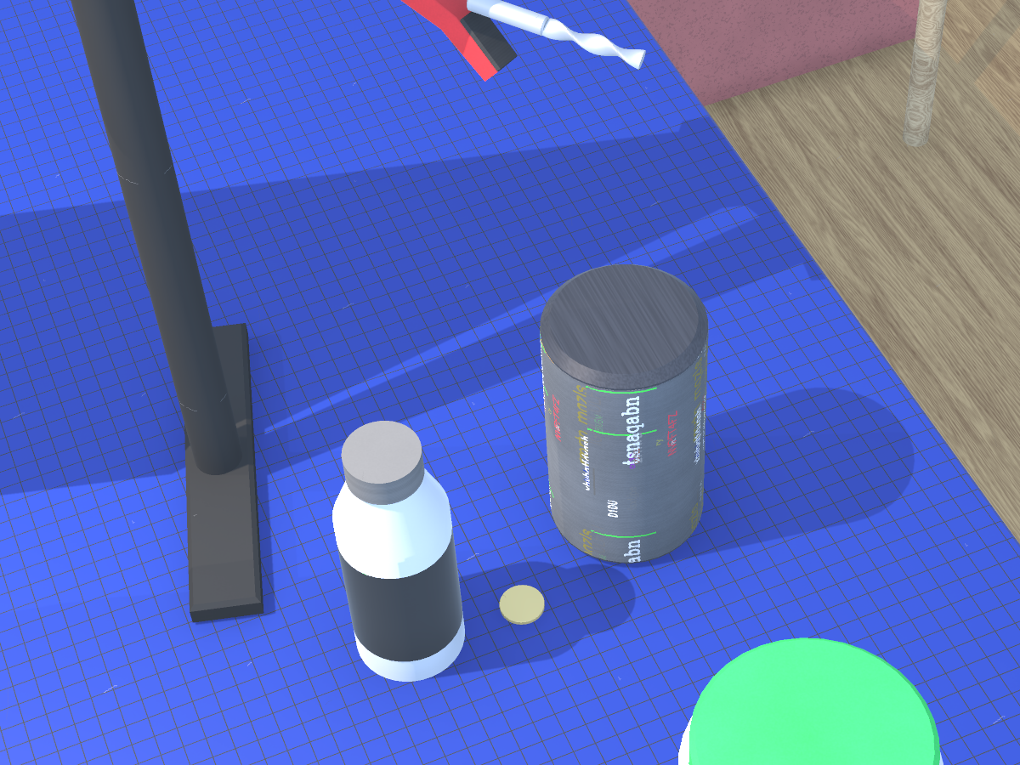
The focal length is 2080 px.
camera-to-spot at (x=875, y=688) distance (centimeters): 68.0
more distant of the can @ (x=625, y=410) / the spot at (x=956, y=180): spot at (x=956, y=180)
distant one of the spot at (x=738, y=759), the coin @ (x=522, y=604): coin @ (x=522, y=604)
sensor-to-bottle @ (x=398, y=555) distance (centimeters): 78.6
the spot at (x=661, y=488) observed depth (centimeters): 84.4
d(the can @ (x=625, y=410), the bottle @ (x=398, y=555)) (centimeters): 10.4
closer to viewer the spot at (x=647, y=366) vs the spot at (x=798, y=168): spot at (x=647, y=366)
